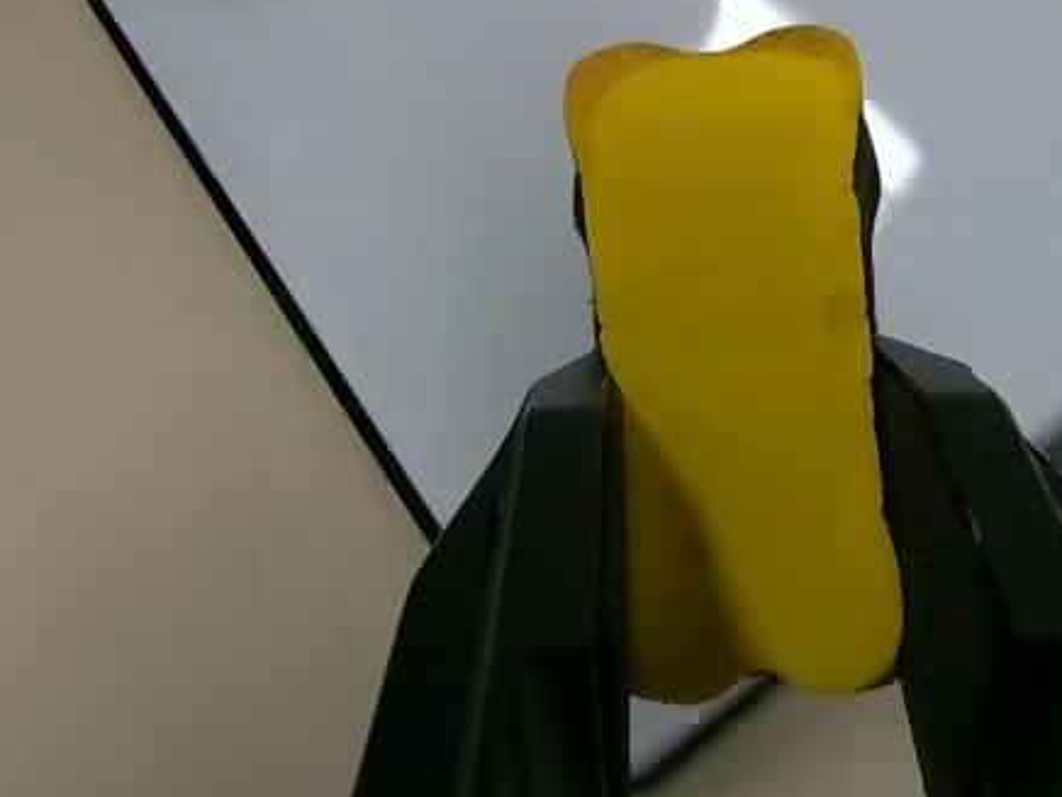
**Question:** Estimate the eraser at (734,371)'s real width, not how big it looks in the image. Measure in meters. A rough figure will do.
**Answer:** Approximately 0.02m.

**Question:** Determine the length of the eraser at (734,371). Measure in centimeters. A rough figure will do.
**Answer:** Best guess, 6cm.

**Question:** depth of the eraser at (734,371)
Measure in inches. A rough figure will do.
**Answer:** Depth: 3in.

